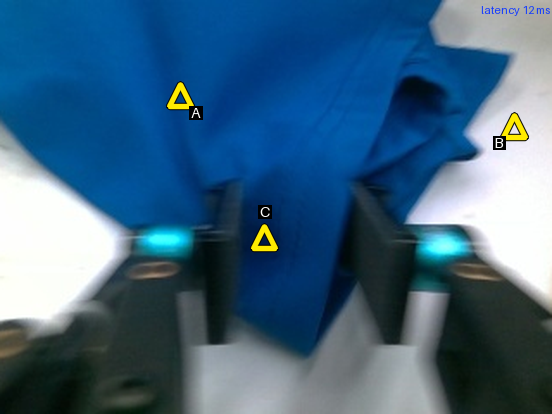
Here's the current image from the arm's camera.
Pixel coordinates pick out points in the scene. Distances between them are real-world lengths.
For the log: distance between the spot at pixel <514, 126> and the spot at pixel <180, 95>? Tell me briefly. ~13.2 centimetres
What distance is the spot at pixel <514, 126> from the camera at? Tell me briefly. It's 15.4 centimetres away.
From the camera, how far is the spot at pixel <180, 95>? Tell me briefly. Its depth is about 11.8 centimetres.
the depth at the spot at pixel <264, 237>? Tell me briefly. About 10.0 centimetres.
